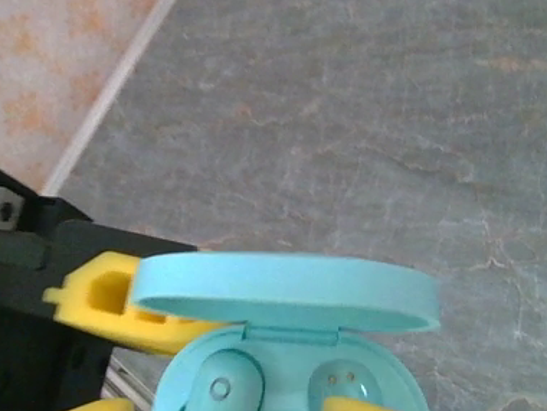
**Question:** Depth to the grey table at pixel (478, 87), please. Answer in centimeters.
**Answer:** About 46.9 cm

**Question:** How far is it from the surface at (310, 352) over to the surface at (338, 137), in centimeters?
**Answer:** About 39.7 cm

**Question:** In this picture, how far from the camera is the surface at (45, 369), in centimeters?
**Answer:** About 16.0 cm

**Question:** What's the distance from my viewpoint to the surface at (19, 338), in centimeters?
**Answer:** About 15.0 cm

**Question:** Guess how far the surface at (179, 335) is from the lens. Answer in centimeters.
**Answer:** About 13.2 cm

